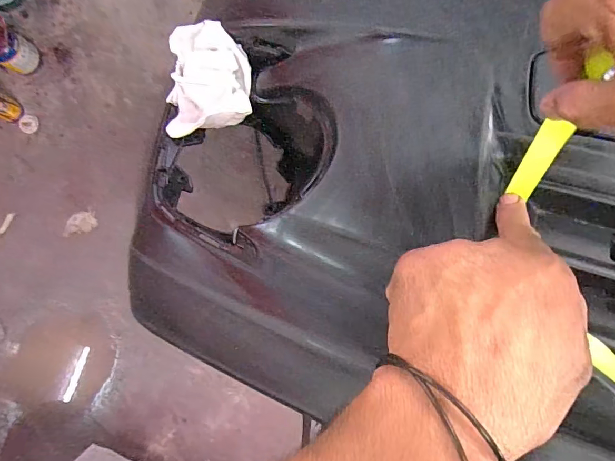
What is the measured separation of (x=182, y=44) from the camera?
0.469m

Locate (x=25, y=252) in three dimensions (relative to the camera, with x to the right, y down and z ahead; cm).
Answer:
(-81.9, 6.3, 121.5)

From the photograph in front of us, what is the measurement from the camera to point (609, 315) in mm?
294

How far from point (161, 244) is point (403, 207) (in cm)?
21.8

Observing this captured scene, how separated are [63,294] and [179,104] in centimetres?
107.5

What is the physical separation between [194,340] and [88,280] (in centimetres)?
112.1

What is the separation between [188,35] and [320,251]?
0.310 meters

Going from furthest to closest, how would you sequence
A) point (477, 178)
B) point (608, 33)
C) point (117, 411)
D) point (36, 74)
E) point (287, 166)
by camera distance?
point (117, 411) > point (36, 74) > point (287, 166) > point (477, 178) > point (608, 33)

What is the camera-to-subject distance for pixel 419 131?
0.313m

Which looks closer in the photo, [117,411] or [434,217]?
[434,217]

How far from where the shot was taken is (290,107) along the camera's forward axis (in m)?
0.403

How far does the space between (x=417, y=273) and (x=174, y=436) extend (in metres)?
1.277

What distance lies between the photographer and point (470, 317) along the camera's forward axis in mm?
191

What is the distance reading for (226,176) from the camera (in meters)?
1.211

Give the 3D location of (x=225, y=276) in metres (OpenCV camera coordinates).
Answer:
(-0.065, 0.036, 0.332)

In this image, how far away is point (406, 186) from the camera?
1.003 feet

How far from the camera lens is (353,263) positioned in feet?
1.002

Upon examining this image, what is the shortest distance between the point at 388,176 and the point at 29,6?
4.091 feet

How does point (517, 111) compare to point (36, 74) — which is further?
point (36, 74)

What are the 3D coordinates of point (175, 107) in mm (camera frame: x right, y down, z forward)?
(-146, -137, 465)

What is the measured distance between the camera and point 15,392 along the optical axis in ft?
4.299

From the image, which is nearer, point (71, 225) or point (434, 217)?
point (434, 217)

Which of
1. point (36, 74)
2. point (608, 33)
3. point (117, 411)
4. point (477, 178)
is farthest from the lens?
point (117, 411)
